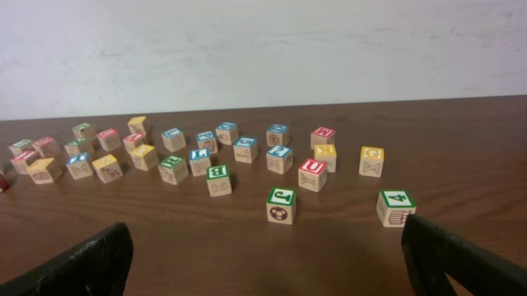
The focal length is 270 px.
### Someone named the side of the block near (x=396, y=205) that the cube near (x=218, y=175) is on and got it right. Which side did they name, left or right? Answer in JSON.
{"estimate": "left"}

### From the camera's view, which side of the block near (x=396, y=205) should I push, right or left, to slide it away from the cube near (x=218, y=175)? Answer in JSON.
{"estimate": "left"}

